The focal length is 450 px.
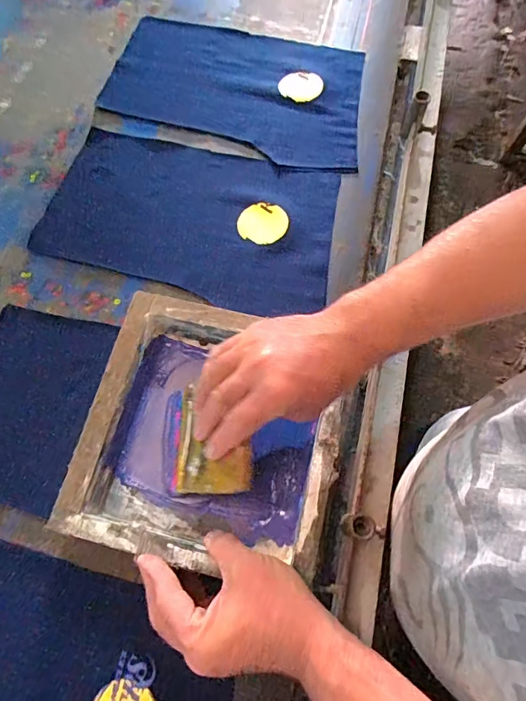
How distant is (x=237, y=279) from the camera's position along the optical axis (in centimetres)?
52.4

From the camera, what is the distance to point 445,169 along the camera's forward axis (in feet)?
5.528

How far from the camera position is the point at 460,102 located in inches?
70.44

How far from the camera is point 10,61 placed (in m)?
0.656

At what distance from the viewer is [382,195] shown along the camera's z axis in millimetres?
638

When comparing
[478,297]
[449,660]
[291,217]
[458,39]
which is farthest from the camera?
[458,39]

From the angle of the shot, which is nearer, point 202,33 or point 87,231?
point 87,231

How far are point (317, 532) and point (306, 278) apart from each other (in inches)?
10.97

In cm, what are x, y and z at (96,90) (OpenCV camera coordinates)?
(-23.6, -37.0, 63.6)

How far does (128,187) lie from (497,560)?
553mm

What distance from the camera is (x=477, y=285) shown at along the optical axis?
0.383 metres

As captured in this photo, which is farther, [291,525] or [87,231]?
[87,231]

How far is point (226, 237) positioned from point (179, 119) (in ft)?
0.650

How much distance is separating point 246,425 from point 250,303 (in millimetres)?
198

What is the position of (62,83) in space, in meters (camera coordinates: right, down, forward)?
(-0.286, -0.381, 0.638)

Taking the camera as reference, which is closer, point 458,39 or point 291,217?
point 291,217

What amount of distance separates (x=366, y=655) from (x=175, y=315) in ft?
1.091

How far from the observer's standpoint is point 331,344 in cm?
36.0

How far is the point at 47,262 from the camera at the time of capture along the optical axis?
54.0 centimetres

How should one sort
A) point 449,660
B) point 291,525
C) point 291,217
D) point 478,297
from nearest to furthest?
point 449,660 → point 478,297 → point 291,525 → point 291,217

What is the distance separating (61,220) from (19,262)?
74 mm

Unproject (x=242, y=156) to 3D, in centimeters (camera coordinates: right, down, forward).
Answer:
(-2.7, -25.5, 58.8)

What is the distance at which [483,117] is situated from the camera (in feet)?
5.915
